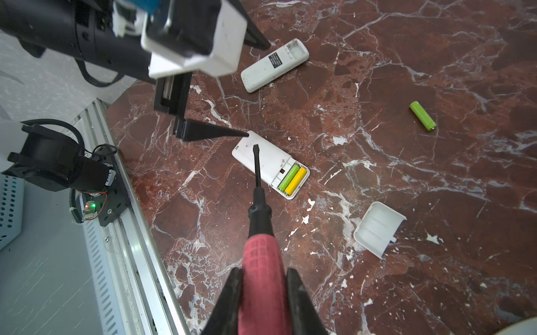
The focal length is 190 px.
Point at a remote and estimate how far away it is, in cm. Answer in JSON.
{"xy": [291, 55], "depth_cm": 36.3}
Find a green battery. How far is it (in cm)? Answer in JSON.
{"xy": [416, 107], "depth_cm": 26.1}
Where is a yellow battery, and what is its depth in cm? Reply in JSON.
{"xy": [301, 173], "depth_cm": 28.0}
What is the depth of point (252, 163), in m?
0.306
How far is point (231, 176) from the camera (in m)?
0.332
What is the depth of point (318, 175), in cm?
28.3
